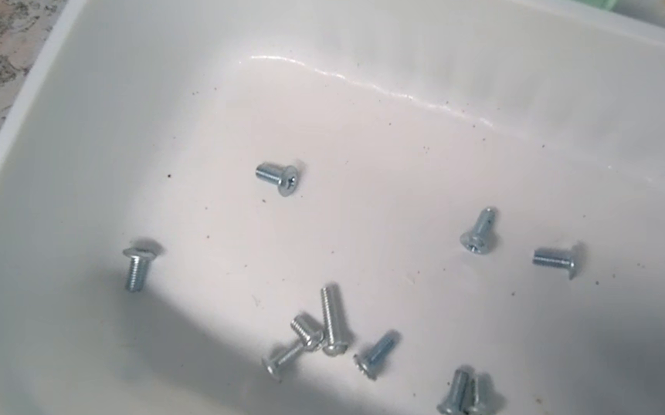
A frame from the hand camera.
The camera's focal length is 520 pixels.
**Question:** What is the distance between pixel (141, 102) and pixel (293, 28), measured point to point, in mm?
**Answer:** 67

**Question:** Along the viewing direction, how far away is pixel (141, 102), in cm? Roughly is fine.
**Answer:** 22

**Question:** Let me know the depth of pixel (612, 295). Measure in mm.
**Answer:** 189

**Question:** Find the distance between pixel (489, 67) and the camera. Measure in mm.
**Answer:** 184

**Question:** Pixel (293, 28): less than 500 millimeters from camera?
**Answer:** Yes

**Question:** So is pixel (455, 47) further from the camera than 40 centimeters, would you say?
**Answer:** No

